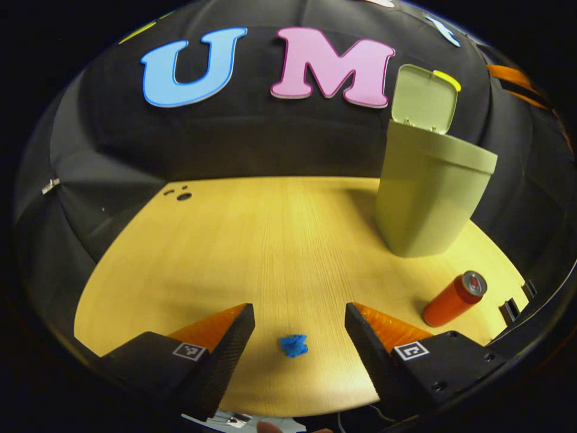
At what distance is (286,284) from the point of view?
0.300 meters

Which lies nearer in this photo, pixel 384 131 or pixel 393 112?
pixel 393 112

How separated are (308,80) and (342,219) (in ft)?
1.443

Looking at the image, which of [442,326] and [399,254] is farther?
[399,254]

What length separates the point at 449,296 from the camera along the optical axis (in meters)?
0.170

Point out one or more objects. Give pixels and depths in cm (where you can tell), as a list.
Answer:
- small blue crumpled paper (294, 344): 19.9 cm
- orange pop can (454, 298)
- wooden desk (272, 240): 39.3 cm
- pale green bin (428, 192): 25.0 cm

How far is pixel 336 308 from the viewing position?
0.256 m

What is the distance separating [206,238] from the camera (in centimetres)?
39.4

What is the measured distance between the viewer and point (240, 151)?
0.553m

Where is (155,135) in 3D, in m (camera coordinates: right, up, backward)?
(-0.426, 0.294, -0.450)

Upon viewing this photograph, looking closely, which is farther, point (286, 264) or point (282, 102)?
point (282, 102)

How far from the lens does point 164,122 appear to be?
0.428 meters

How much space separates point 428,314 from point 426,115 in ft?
1.574

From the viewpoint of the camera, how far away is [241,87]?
1.305 feet

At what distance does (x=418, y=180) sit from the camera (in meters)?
0.258

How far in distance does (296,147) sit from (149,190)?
1.893 feet

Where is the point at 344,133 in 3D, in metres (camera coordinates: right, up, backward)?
(0.169, 0.292, -0.523)

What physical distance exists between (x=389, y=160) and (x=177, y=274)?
0.482 metres
